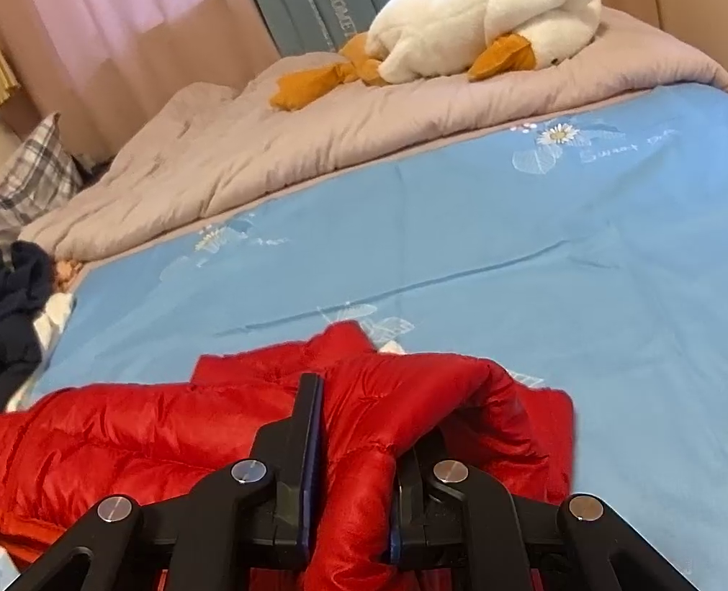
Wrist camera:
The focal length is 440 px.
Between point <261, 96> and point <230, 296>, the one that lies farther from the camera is point <261, 96>.
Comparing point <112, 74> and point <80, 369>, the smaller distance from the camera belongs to point <80, 369>.
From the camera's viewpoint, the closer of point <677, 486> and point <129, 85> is point <677, 486>.
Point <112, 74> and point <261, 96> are 70.3 cm apart.
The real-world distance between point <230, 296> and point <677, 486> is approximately 53.5 cm.
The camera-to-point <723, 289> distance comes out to 29.8 cm.
